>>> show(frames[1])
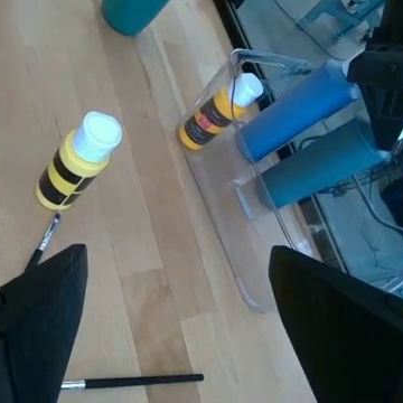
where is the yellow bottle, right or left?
Left.
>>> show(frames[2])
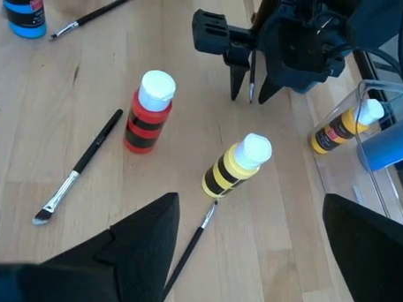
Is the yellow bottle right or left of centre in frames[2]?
Right.
